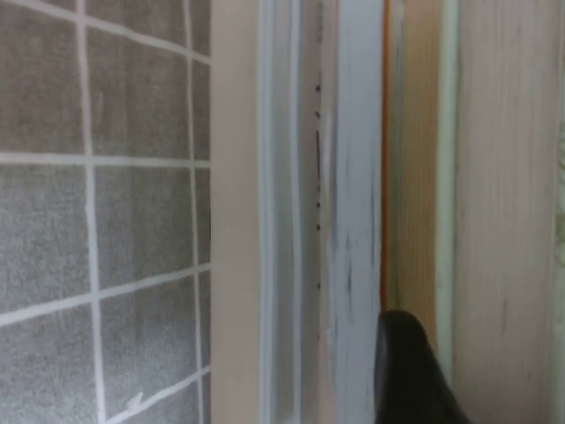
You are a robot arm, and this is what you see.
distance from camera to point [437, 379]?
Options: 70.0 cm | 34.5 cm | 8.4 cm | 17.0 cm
8.4 cm
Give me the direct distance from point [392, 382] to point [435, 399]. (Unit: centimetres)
0.7 cm.
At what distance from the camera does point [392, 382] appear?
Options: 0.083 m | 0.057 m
0.083 m
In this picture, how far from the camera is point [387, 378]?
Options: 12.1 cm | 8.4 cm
8.4 cm
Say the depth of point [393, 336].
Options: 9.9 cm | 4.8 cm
9.9 cm
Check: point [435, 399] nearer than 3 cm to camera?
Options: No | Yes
No
